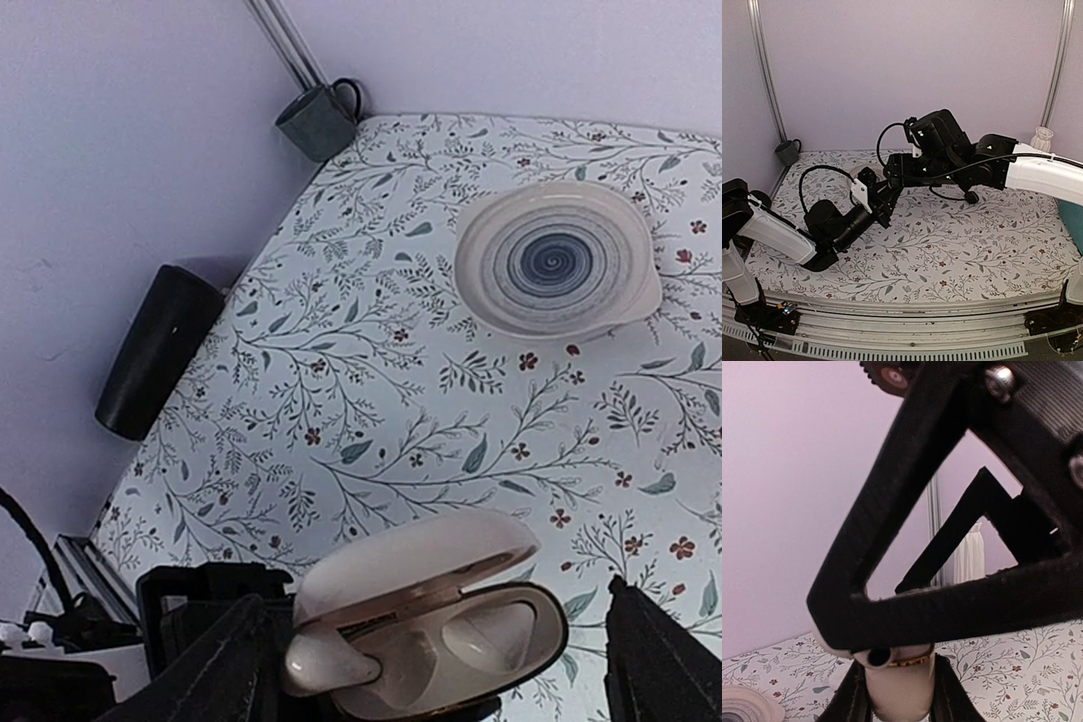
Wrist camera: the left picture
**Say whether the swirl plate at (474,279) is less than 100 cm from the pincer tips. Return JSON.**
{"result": true}

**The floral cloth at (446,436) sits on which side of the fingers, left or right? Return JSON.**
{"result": "right"}

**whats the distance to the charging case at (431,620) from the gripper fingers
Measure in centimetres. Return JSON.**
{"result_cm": 0.3}

